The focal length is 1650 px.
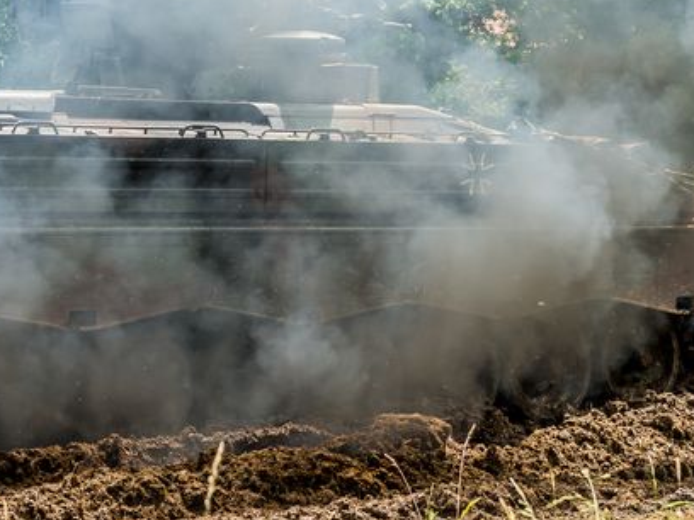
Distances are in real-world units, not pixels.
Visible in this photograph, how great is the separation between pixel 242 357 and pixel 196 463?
122 centimetres

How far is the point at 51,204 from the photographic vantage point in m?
7.54

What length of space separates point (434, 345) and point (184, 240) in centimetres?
185

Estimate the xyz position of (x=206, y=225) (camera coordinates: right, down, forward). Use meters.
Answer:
(-0.68, -0.17, 8.04)

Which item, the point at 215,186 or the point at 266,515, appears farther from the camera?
the point at 215,186

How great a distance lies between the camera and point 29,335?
25.4 feet

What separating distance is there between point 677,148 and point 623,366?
14.0 m

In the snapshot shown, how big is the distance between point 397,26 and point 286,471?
4.31m

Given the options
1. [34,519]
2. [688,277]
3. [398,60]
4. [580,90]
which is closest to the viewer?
[34,519]

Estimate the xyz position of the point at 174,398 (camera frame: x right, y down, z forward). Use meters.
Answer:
(-0.88, 0.70, 8.42)

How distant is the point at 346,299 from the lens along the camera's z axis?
28.2 feet

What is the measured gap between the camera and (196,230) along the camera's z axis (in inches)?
314

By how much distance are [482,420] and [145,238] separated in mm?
2097

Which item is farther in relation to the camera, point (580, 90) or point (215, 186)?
point (580, 90)

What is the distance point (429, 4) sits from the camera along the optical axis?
2417cm

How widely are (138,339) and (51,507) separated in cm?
161

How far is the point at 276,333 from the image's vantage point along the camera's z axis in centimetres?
856

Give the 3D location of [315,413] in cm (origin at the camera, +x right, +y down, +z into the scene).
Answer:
(-17, 82, 893)

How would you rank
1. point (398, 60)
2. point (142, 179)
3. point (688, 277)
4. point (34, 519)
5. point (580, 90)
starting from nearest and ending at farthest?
point (34, 519) < point (142, 179) < point (688, 277) < point (398, 60) < point (580, 90)

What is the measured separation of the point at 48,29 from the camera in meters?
10.5

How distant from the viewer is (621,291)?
9.59 metres

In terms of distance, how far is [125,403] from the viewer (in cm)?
822

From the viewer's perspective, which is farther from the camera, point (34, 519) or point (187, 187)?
point (187, 187)
